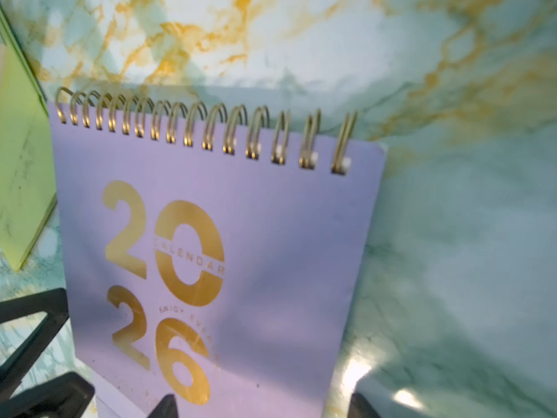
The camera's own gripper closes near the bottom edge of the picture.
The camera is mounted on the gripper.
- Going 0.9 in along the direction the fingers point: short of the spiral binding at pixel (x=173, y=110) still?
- Yes
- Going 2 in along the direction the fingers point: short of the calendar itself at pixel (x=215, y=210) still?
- No
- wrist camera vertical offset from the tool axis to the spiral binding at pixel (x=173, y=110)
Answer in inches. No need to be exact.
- 3 in up
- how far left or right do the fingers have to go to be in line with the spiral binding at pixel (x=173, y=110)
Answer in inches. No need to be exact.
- 1 in to the left
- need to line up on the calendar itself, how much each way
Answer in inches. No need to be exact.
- 1 in to the left, 2 in up
